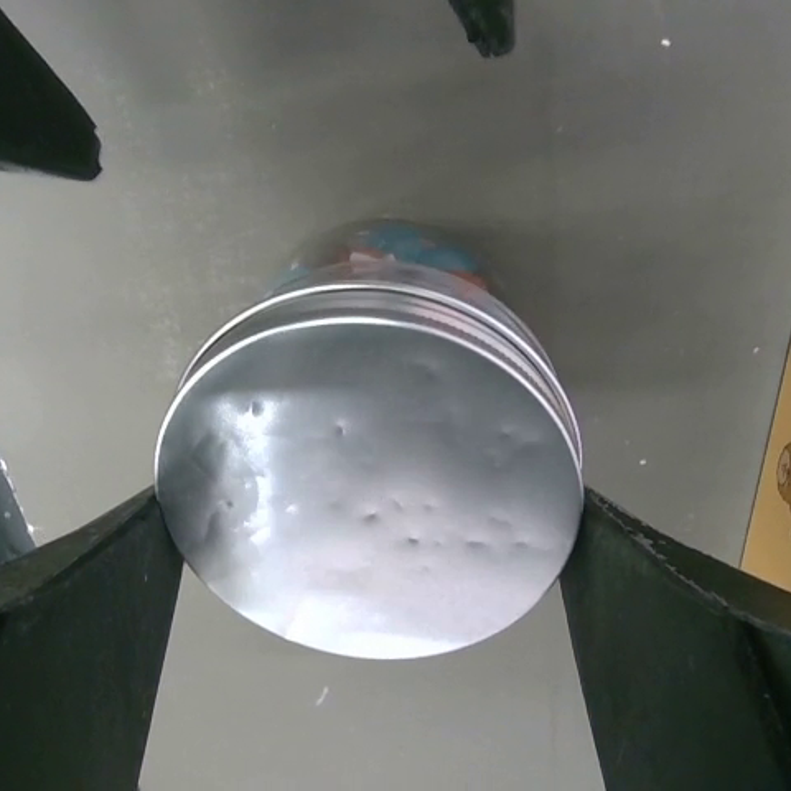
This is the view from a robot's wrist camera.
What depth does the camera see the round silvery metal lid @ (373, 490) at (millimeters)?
120 mm.
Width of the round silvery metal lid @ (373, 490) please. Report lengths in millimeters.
79 mm.
